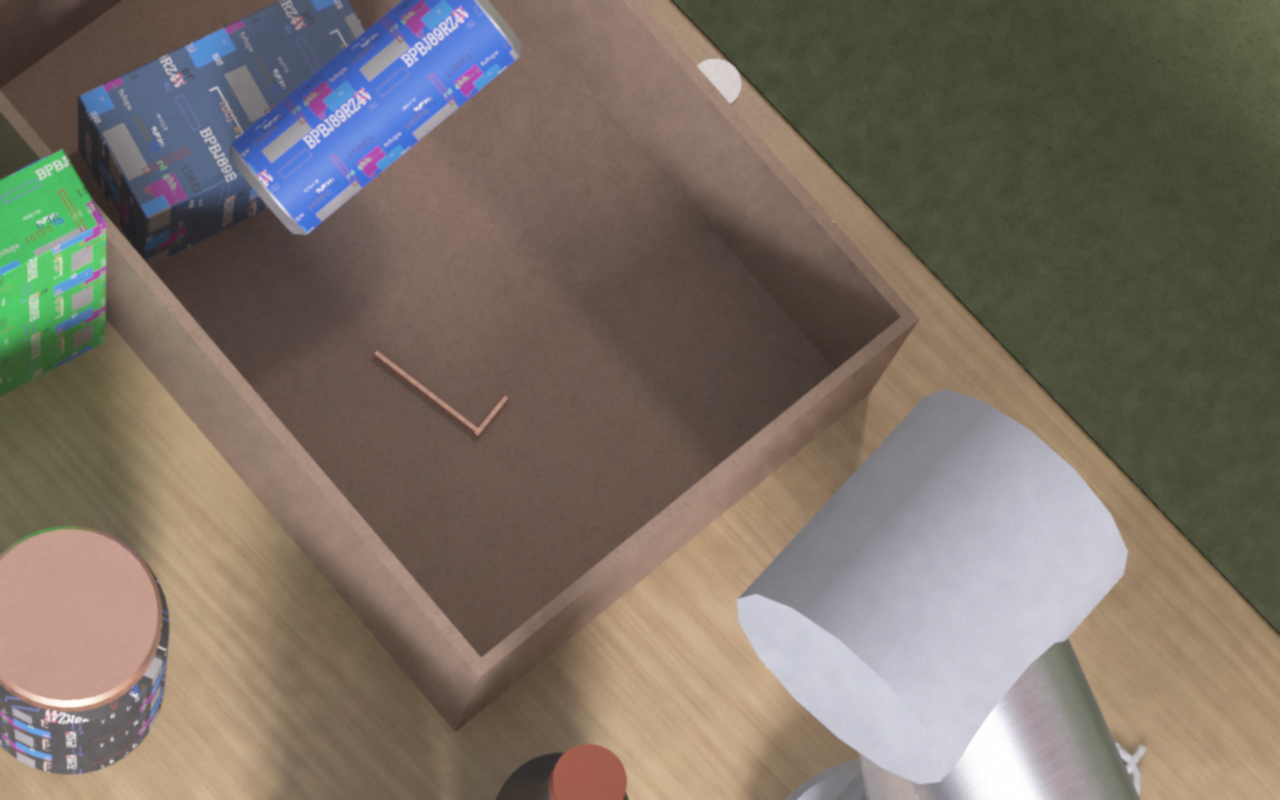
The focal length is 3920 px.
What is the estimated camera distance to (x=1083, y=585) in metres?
1.41

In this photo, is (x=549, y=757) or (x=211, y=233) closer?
(x=549, y=757)

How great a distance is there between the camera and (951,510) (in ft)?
4.55

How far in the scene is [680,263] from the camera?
1880 mm

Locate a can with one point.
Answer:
(371, 105)

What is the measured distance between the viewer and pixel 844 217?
1.90 metres

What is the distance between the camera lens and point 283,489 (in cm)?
176.5

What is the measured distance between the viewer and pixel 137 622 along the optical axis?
5.433 feet

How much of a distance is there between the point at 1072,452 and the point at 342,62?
1.329ft

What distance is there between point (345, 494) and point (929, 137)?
77.6 cm

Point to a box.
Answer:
(195,118)

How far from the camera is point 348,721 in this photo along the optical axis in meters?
1.80

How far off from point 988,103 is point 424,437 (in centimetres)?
67.1

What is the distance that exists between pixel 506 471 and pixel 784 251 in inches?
6.54

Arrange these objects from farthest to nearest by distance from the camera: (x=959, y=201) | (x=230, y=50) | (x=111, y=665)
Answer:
(x=959, y=201), (x=230, y=50), (x=111, y=665)

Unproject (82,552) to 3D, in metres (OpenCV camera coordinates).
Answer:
(-0.236, 0.065, 1.661)

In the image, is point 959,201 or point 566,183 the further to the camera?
point 959,201

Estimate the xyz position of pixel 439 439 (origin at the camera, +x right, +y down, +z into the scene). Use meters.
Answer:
(-0.094, 0.019, 1.840)

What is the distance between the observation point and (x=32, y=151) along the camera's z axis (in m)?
1.73
